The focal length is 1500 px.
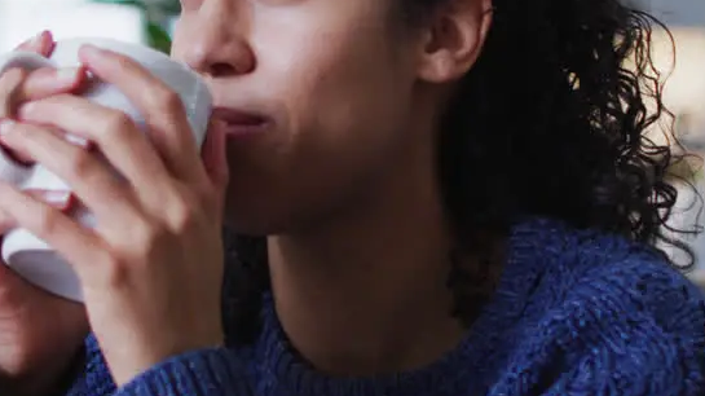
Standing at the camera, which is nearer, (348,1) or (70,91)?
(70,91)

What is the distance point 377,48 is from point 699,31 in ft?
15.8

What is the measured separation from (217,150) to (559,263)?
0.26 metres

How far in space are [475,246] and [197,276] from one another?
0.32m

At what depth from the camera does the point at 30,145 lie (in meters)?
0.71

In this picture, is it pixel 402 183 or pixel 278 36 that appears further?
pixel 402 183

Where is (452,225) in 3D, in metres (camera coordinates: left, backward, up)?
(-0.07, -1.05, -0.02)

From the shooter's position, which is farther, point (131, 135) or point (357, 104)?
point (357, 104)

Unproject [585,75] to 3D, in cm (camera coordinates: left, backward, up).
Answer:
(-17, -108, 9)

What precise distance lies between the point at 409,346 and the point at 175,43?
0.91 ft

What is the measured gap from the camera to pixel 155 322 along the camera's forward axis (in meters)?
0.74

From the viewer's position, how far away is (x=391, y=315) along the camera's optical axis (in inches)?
39.6

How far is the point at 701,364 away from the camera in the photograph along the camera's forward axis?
2.63 feet

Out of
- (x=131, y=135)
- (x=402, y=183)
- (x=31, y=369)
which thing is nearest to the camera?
(x=131, y=135)

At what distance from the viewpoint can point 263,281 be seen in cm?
107

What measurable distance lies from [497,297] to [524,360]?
0.12 metres

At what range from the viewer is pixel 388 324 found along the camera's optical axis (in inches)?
39.7

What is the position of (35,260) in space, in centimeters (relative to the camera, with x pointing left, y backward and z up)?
(16, -75, -3)

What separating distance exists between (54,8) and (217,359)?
479cm

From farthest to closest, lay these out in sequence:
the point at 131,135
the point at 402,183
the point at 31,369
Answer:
the point at 402,183 → the point at 31,369 → the point at 131,135

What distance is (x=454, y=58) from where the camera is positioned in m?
0.96

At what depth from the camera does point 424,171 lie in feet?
3.37

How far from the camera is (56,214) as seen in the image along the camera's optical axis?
2.37 ft
